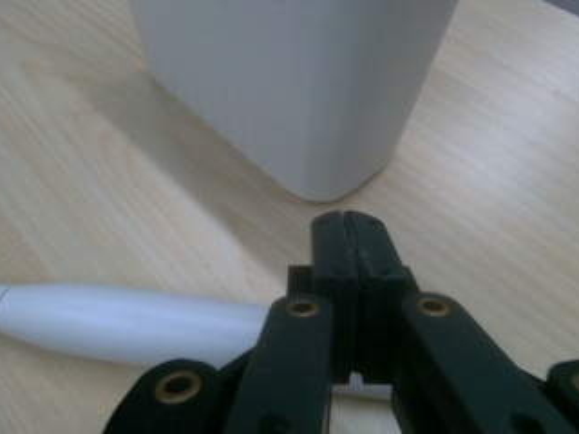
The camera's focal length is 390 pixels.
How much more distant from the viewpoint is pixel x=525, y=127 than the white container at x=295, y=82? About 96 mm
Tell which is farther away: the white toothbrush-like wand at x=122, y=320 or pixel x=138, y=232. Pixel x=138, y=232
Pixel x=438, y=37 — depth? About 143 mm
